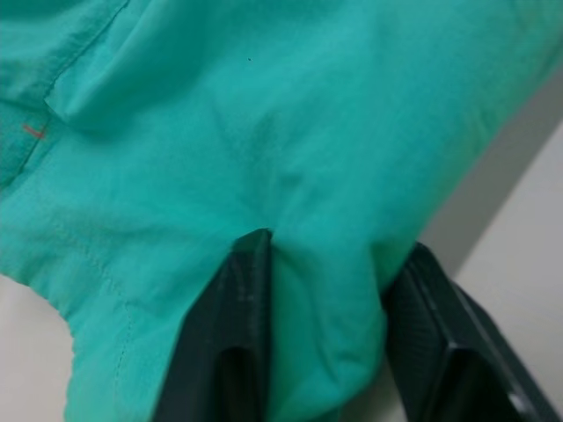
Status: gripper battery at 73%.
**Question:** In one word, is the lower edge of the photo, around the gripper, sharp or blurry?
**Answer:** Blurry

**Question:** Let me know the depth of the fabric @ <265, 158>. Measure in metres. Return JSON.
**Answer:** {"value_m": 0.089}

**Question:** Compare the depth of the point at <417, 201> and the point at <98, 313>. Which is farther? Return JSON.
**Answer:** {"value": "point at <98, 313>"}

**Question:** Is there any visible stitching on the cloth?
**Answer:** Yes, there are lines of stitching on the cloth.

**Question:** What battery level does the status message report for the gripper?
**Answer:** The gripper battery is at 73%.

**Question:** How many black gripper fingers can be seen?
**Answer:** Two fingers

